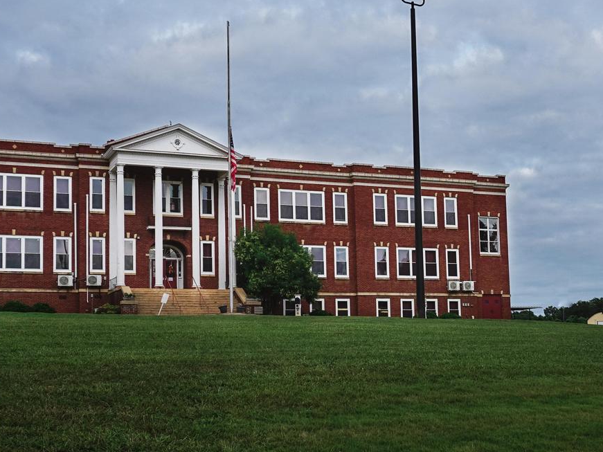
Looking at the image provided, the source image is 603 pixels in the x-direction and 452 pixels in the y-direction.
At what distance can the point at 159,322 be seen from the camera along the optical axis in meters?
23.9

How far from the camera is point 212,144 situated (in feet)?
168

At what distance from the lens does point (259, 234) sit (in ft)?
167

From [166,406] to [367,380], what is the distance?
10.4 ft

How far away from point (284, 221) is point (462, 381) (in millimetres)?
42576

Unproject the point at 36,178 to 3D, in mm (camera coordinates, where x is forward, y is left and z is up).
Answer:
(50448, 13494, 2434)

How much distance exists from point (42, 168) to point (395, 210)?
67.7 feet

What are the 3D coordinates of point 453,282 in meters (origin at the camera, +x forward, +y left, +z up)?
(58.52, -9.32, -3.50)

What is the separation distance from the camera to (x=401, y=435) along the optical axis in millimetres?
10235

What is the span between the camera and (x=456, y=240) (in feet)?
195

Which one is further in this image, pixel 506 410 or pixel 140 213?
pixel 140 213

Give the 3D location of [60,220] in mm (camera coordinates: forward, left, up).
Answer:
(50599, 12302, 308)

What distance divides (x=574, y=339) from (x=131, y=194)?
34.9 m

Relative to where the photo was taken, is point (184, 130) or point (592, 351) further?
point (184, 130)

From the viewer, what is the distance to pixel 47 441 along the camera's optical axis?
373 inches

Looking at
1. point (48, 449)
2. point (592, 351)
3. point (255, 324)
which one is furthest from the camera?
point (255, 324)

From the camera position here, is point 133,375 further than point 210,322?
No

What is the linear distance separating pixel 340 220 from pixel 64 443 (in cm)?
4802

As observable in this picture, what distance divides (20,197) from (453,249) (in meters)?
25.5

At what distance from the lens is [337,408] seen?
11309 millimetres

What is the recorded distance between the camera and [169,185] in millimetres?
52706

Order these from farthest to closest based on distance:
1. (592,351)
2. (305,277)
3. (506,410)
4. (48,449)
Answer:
(305,277) > (592,351) > (506,410) > (48,449)

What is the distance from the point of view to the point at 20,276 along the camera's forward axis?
162ft
